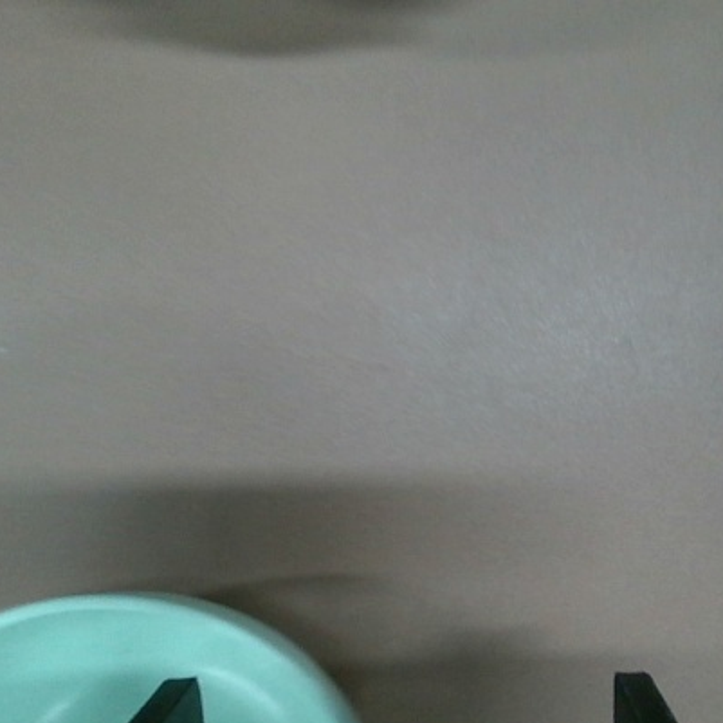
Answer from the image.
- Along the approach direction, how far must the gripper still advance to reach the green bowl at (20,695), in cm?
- The green bowl at (20,695) is 1.9 centimetres ahead.
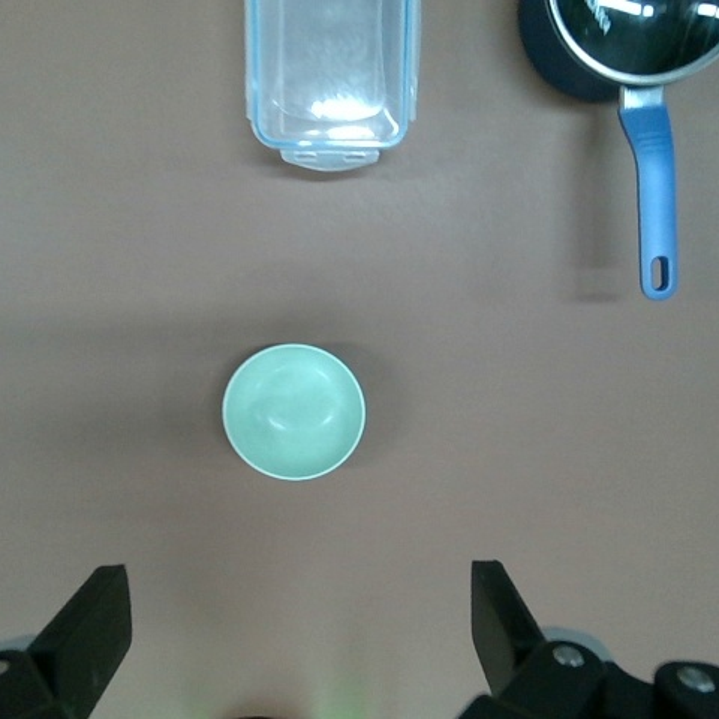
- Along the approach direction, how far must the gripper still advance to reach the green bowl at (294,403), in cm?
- The green bowl at (294,403) is 42.0 centimetres ahead.
